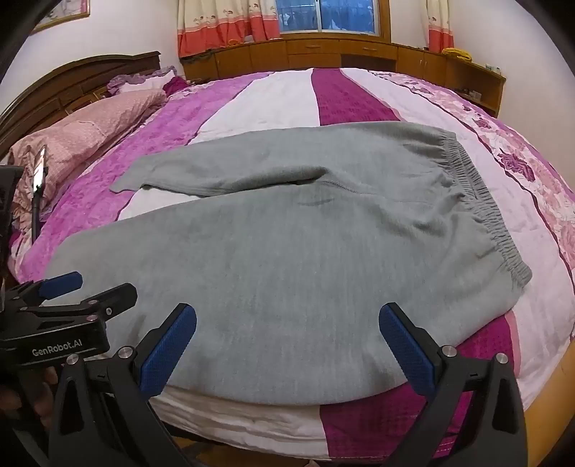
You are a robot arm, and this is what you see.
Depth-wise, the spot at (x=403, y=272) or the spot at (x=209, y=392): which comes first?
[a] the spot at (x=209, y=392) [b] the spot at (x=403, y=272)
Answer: [a] the spot at (x=209, y=392)
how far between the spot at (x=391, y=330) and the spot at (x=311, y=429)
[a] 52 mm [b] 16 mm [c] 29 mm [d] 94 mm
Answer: [d] 94 mm
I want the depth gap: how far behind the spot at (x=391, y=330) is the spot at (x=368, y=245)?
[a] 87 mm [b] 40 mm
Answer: [a] 87 mm
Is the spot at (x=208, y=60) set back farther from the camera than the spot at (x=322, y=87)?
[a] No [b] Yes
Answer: [b] Yes
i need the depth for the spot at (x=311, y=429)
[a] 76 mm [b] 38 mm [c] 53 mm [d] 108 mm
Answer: [d] 108 mm
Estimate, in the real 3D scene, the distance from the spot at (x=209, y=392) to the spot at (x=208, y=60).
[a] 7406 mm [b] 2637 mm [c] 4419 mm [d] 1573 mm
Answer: [b] 2637 mm
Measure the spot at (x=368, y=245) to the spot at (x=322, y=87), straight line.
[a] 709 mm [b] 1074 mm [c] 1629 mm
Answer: [a] 709 mm
